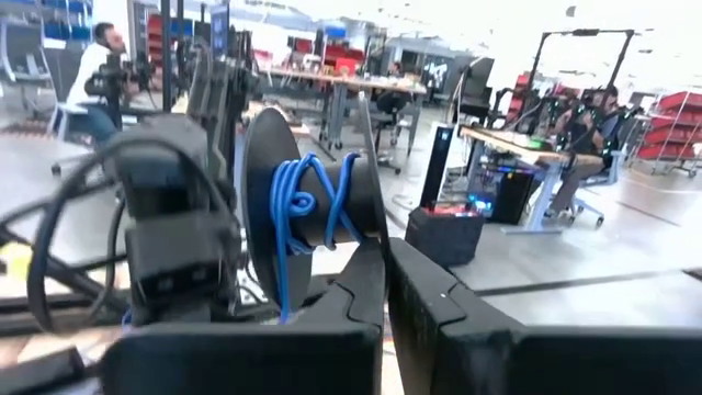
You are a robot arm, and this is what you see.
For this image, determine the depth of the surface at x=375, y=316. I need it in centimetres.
roughly 6 cm

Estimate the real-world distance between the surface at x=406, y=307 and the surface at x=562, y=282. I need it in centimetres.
roughly 278 cm

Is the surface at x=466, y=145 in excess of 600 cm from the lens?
no

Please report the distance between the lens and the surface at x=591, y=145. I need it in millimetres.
roughly 3077 mm

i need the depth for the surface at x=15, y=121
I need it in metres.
roughly 4.04 m

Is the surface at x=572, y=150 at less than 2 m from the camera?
no

